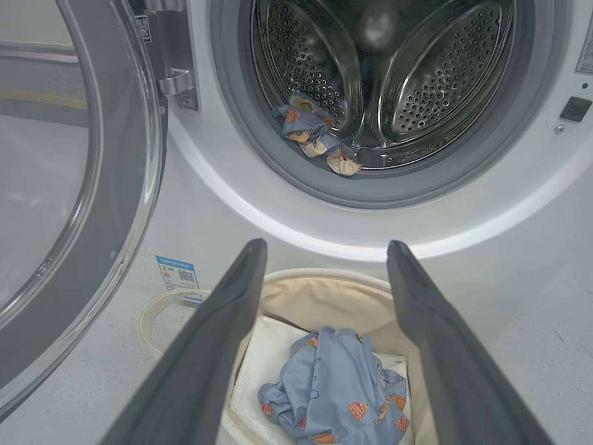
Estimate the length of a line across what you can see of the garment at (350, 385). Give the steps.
Real span ≈ 20.1 cm
Endpoints: (262, 385), (406, 385)
Apparent span = 406 - 262 = 144 px
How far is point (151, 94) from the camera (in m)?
0.191
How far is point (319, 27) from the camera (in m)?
0.569
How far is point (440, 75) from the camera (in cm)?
58.8
